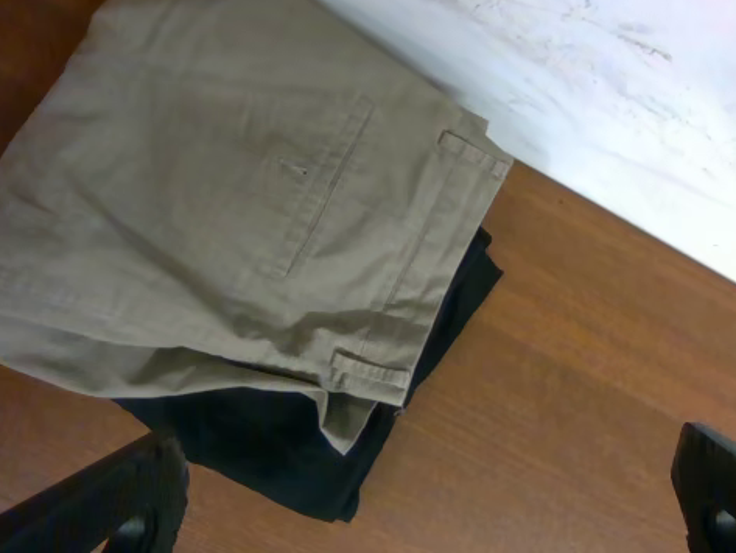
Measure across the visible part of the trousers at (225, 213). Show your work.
True size ≈ 28.1 cm
Edges: (26, 121), (437, 311)
Apparent size = √((437 - 26)² + (311 - 121)²) = 453 px
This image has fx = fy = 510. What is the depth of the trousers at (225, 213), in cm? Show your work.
Distance = focal length · true size / apparent size = 510 · 28.1 / 453 = 31.6 cm
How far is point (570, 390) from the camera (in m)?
0.431
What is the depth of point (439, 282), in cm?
36.2
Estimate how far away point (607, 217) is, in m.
0.478
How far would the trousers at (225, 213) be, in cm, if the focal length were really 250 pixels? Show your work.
Distance = focal length · true size / apparent size = 250 · 28.1 / 453 = 15.5 cm
